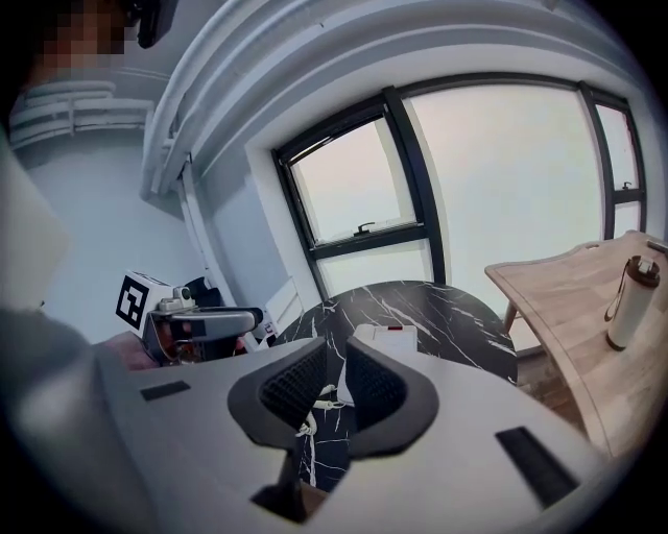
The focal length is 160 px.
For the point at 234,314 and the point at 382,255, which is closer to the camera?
the point at 234,314

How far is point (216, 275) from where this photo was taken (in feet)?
3.721

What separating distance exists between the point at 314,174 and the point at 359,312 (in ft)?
3.273

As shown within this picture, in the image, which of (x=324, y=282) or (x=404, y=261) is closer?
(x=404, y=261)

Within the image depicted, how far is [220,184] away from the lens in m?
1.029

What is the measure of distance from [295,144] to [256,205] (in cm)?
53.4

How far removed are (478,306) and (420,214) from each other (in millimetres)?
616

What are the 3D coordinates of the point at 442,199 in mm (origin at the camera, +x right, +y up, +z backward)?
(636, 386, -805)

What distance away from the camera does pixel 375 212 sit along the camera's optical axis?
3.315 ft

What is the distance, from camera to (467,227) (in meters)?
0.795

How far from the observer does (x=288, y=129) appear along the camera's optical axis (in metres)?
0.826

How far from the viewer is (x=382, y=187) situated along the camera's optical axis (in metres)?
0.929

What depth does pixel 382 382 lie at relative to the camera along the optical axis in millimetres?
75

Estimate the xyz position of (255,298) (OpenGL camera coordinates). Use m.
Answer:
(-0.737, -0.319, -1.338)

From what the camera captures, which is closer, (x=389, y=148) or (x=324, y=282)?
(x=389, y=148)

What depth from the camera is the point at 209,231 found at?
4.214 feet

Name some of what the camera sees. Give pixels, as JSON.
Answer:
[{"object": "phone", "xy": [384, 340]}, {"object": "white coiled cord", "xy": [311, 423]}]

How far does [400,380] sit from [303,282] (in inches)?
44.26
